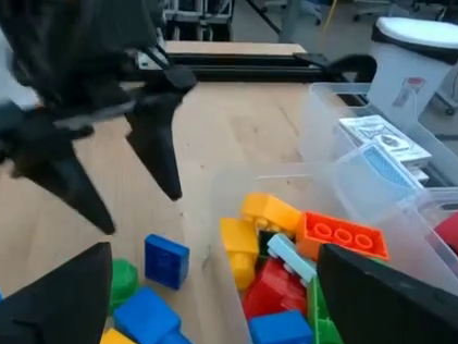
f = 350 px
Input: If you faced the camera, which of your ears, right or left, would be nearer to the orange block @ (324, 229)? Format: JSON
Output: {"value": "left"}
Input: If the column index for the orange block @ (324, 229) were accidentally copied from the small blue block @ (166, 255), would it be too large or too small, with columns numbered left to right? Format: JSON
Output: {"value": "too small"}
